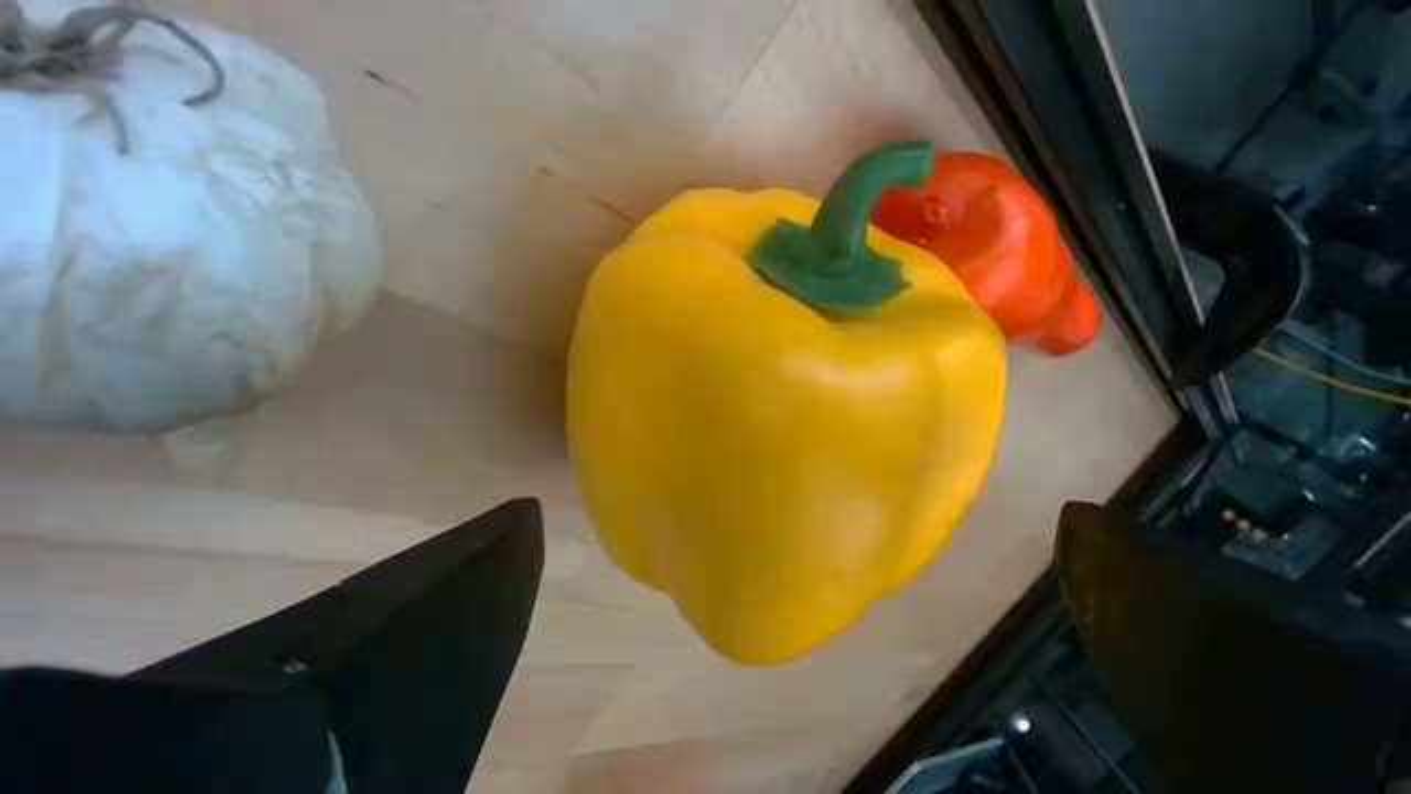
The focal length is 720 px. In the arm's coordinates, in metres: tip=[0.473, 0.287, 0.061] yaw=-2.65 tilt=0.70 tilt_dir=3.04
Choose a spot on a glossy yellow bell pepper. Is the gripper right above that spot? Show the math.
Glossy yellow bell pepper: pixel (770, 420)
Spot straight below the gripper: (777, 528)
Error right in the picture ~ 0.000 m
Error up in the picture ~ 0.019 m
Picture right, in the arm's axes = (cos(yaw), sin(yaw)) = (cos(-2.65), sin(-2.65)) = (-0.882, -0.472)
Picture up, in the arm's axes = (-sin(yaw), cos(yaw)) = (0.472, -0.882)
Move = error right * picture right + error up * picture up = 0.000 * (-0.882, -0.472) + 0.019 * (0.472, -0.882) = (0.009, -0.017) m
Goal = tip + move = (0.473, 0.287) + (0.009, -0.017) = (0.482, 0.270) m
Distance to move = sqrt(0.009**2 + (-0.017)**2) = 0.019 m
Lined up (within 0.02 m)? 0.019 < 0.02, so yes
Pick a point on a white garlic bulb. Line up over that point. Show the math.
White garlic bulb: pixel (155, 221)
Spot straight below the gripper: (777, 528)
Error right in the picture ~ -0.056 m
Error up in the picture ~ 0.057 m
Picture right, in the arm's axes = (cos(yaw), sin(yaw)) = (cos(-2.65), sin(-2.65)) = (-0.882, -0.472)
Picture up, in the arm's axes = (-sin(yaw), cos(yaw)) = (0.472, -0.882)
Move = error right * picture right + error up * picture up = -0.056 * (-0.882, -0.472) + 0.057 * (0.472, -0.882) = (0.076, -0.024) m
Goal = tip + move = (0.473, 0.287) + (0.076, -0.024) = (0.549, 0.263) m
Distance to move = sqrt(0.076**2 + (-0.024)**2) = 0.080 m
Lined up before moving (within 0.02 m)? 0.080 >= 0.02, so no
